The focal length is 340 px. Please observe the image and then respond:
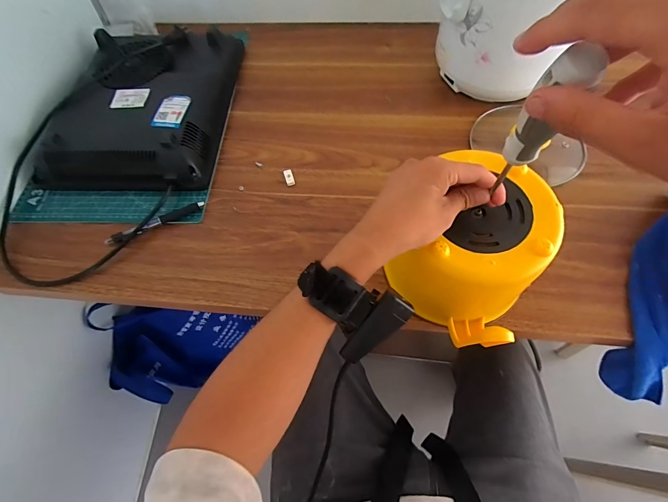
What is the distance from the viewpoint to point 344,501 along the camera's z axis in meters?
0.466

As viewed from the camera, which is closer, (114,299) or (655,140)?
(655,140)

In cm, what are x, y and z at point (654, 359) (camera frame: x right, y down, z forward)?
(35.3, 12.0, 38.0)

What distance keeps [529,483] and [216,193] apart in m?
0.586

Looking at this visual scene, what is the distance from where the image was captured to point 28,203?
523 millimetres

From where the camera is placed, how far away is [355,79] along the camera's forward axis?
62.0 cm

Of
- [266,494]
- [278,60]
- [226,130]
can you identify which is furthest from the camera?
[278,60]

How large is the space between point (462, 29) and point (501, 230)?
33.9 centimetres

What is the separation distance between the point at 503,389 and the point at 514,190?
1.138ft

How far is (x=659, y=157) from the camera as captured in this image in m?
0.145

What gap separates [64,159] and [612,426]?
1.453 meters

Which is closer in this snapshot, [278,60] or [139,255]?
[139,255]

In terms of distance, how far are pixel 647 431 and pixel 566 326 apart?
897 mm

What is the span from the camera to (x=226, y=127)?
582 millimetres

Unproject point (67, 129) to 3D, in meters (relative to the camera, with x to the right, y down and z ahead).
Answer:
(-0.405, -0.185, 0.524)

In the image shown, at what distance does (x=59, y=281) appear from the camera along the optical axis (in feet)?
1.477

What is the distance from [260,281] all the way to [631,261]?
0.459 m

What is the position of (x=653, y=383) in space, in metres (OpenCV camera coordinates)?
(0.369, 0.153, 0.398)

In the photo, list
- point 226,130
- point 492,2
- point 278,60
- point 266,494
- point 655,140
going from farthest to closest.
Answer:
point 278,60, point 226,130, point 266,494, point 492,2, point 655,140

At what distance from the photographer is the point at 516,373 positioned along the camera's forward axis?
0.551 meters

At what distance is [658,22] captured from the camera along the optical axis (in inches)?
4.91

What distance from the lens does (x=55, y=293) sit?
0.463 metres

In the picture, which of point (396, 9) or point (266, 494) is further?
point (396, 9)
